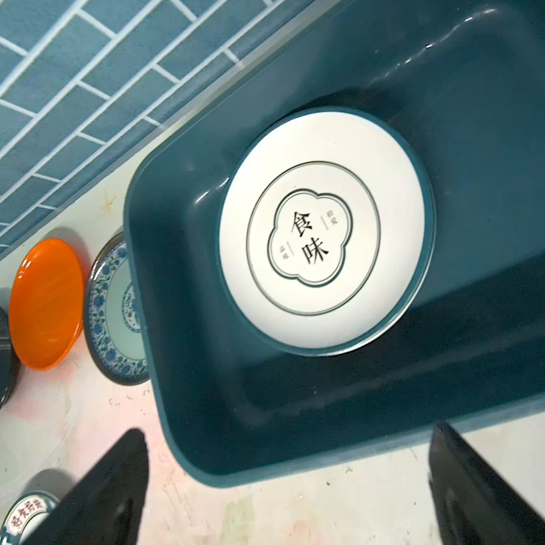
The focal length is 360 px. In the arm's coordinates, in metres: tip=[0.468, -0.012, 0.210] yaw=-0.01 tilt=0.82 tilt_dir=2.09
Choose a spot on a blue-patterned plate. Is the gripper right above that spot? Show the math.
Blue-patterned plate: at (114, 338)
Where the gripper would land: (406, 366)
Error right in the picture ~ -0.311 m
Error up in the picture ~ 0.015 m
Picture right, in the arm's axes = (cos(yaw), sin(yaw)) = (cos(-0.01), sin(-0.01)) = (1.000, -0.010)
Picture up, in the arm's axes = (-sin(yaw), cos(yaw)) = (0.010, 1.000)
Move = error right * picture right + error up * picture up = -0.311 * (1.000, -0.010) + 0.015 * (0.010, 1.000) = (-0.311, 0.018) m
New position = tip + move = (0.468, -0.012) + (-0.311, 0.018) = (0.157, 0.006) m
Length of the move = sqrt((-0.311)**2 + 0.018**2) = 0.312 m
Lined up (within 0.02 m)? 0.312 >= 0.02, so no
